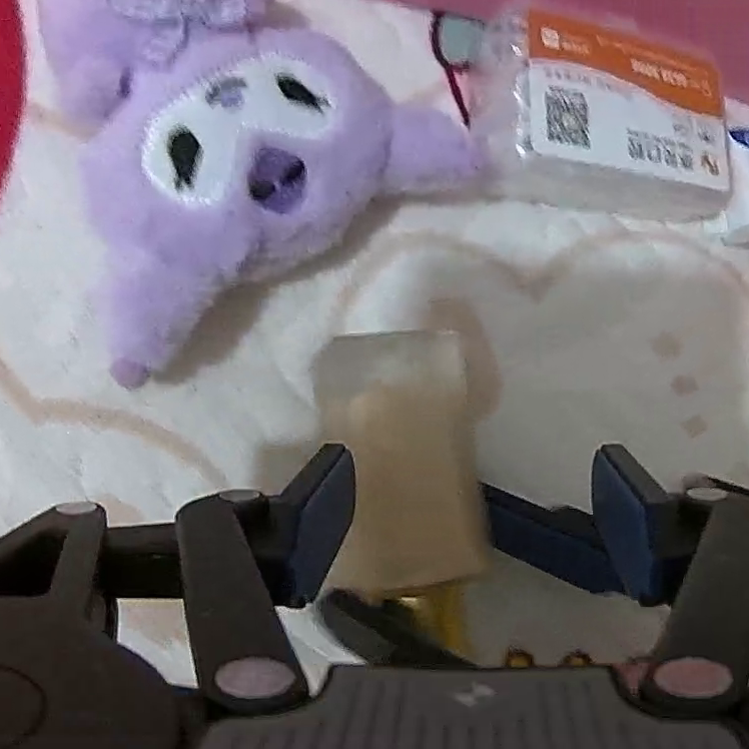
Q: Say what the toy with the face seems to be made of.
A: It seems to be made of soft, fluffy plush fabric.
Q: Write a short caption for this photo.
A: Gripper near a purple plush toy
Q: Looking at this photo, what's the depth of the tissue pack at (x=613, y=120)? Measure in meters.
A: 0.216
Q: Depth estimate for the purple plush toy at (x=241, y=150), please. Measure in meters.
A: 0.155
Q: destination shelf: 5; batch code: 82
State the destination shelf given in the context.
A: The destination shelf is 5.
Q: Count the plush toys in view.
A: One plush toy
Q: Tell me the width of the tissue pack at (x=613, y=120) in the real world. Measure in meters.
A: 0.057
